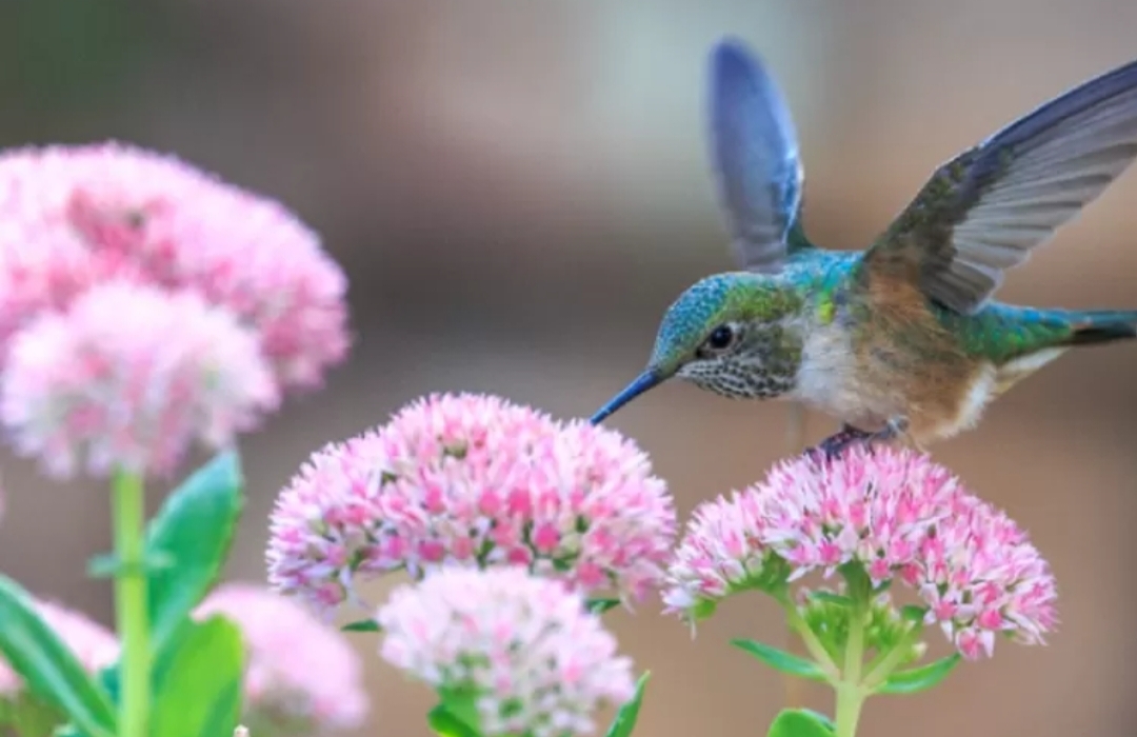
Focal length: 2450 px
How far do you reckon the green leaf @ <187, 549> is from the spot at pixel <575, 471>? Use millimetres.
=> 62 mm.
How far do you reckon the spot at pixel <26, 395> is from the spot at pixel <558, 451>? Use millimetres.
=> 91 mm.
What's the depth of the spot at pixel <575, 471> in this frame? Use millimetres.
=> 376 mm.
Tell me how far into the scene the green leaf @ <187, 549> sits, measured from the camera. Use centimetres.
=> 34.9 cm.
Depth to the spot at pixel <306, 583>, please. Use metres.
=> 0.379 m.
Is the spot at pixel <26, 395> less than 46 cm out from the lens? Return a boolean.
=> True
